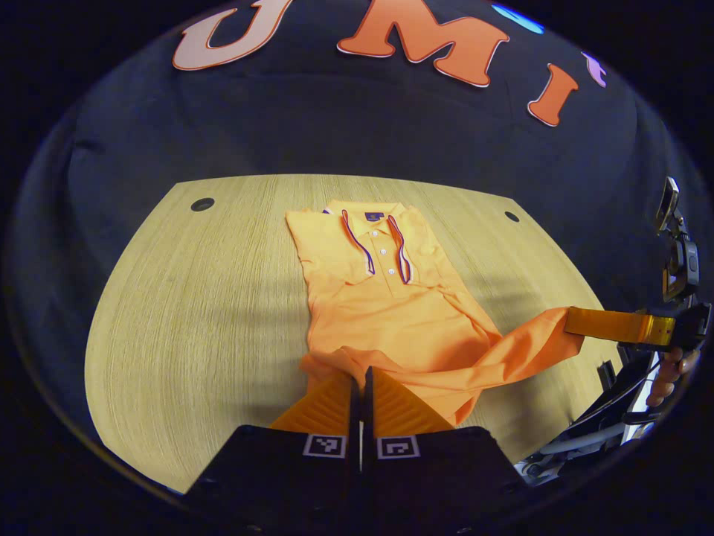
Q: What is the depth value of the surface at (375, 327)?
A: 288mm from the camera.
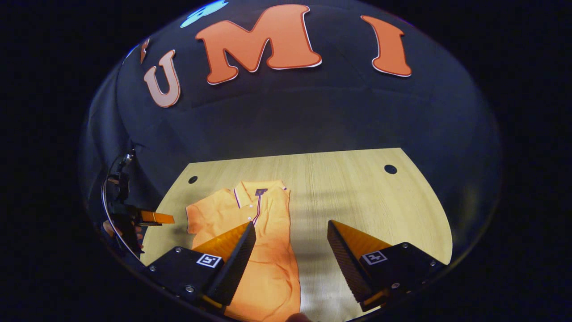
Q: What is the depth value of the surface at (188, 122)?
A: 472mm from the camera.
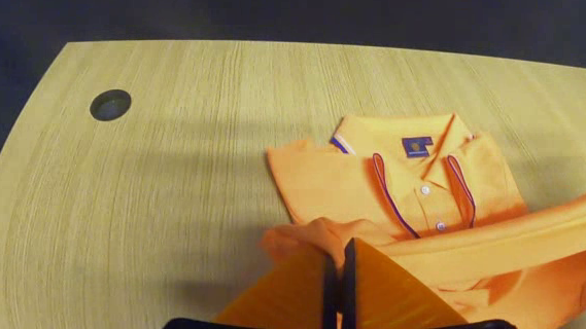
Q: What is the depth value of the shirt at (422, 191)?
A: 325mm from the camera.
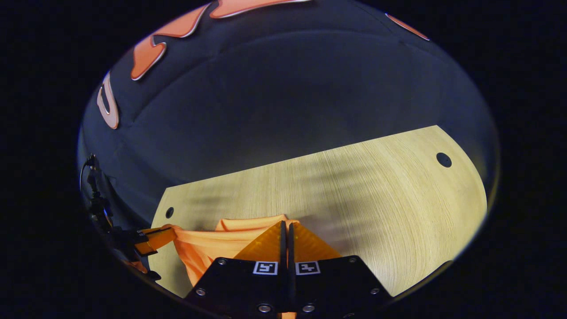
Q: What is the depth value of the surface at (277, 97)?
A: 207mm from the camera.
